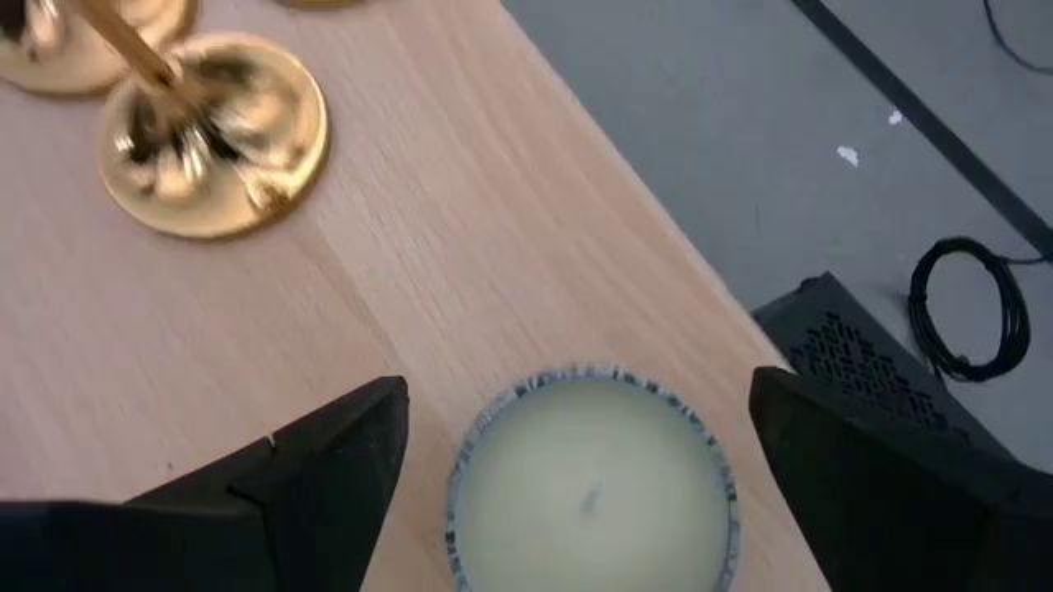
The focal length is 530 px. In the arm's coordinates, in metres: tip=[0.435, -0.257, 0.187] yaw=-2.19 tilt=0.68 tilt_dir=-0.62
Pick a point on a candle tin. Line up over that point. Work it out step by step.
Candle tin: pixel (589, 487)
Spot straight below the gripper: (579, 393)
Offset right in the image ≈ 0.003 m
Offset up in the image ≈ -0.019 m
Image right, in the arm's axes = (cos(yaw), sin(yaw)) = (cos(-2.19), sin(-2.19)) = (-0.580, -0.814)
Image up, in the arm's axes = (-sin(yaw), cos(yaw)) = (0.814, -0.580)
Move = offset right × image right + offset up × image up = 0.003 × (-0.580, -0.814) + (-0.019) × (0.814, -0.580) = (-0.017, 0.009) m
New position = tip + move = (0.435, -0.257) + (-0.017, 0.009) = (0.418, -0.248) m
Length of the move = √((-0.017)² + 0.009²) = 0.019 m
Already lined up (within 0.02 m)? 0.019 < 0.02, so yes
